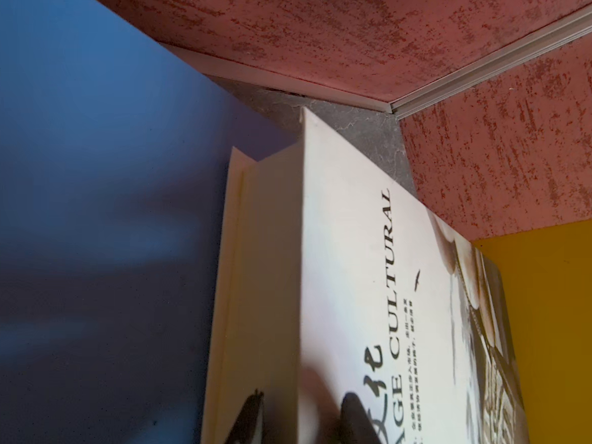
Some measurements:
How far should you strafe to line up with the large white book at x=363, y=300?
Just about 2.1 cm to the right.
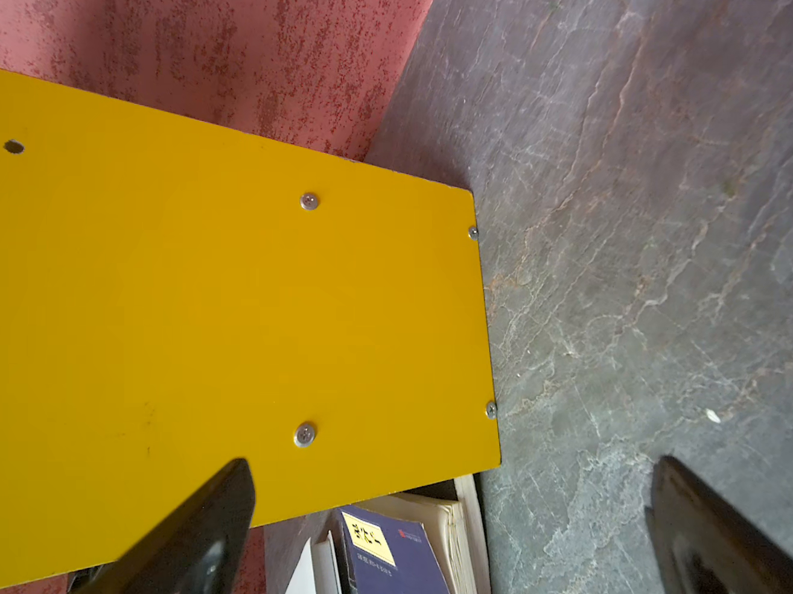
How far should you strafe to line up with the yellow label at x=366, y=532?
Just about 6.7 cm to the left.
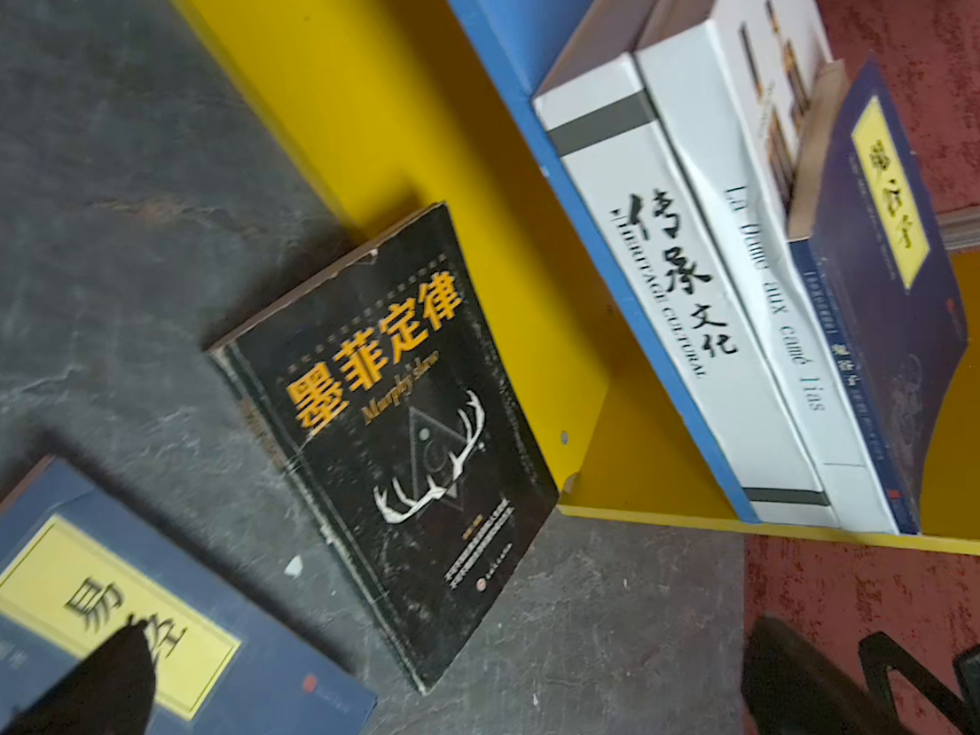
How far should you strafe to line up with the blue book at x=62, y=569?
Just about 13.5 cm to the left.
